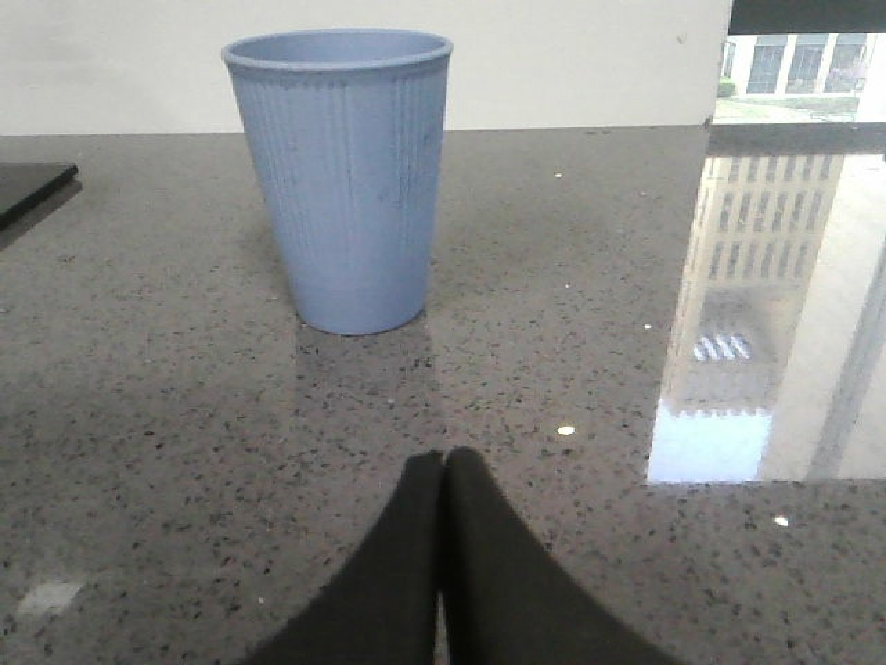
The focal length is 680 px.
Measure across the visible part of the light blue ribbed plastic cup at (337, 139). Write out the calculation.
True size ≈ 12.4 cm
Endpoints: (337, 29), (337, 333)
Apparent size = 333 - 29 = 304 px
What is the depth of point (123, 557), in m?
0.18
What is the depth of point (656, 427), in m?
0.23
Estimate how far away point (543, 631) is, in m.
0.07
